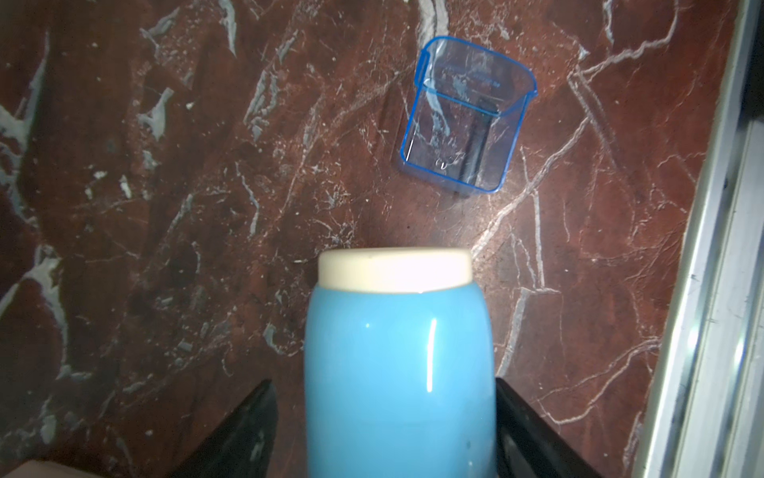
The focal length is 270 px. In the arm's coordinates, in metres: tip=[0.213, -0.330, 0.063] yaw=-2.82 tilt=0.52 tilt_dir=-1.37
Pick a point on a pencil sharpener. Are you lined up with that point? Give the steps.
Pencil sharpener: pixel (398, 351)
Going straight down, the gripper lands at: (382, 388)
Error right in the image ≈ 0.003 m
Error up in the image ≈ 0.023 m
Image right, in the arm's axes = (cos(yaw), sin(yaw)) = (cos(-2.82), sin(-2.82)) = (-0.949, -0.316)
Image up, in the arm's axes = (-sin(yaw), cos(yaw)) = (0.316, -0.949)
Move = error right * image right + error up * image up = 0.003 * (-0.949, -0.316) + 0.023 * (0.316, -0.949) = (0.004, -0.023) m
Goal = tip + move = (0.213, -0.330) + (0.004, -0.023) = (0.217, -0.353) m
Length of the move = sqrt(0.004^2 + (-0.023)^2) = 0.023 m
Lined up (within 0.02 m)? 0.023 >= 0.02, so no
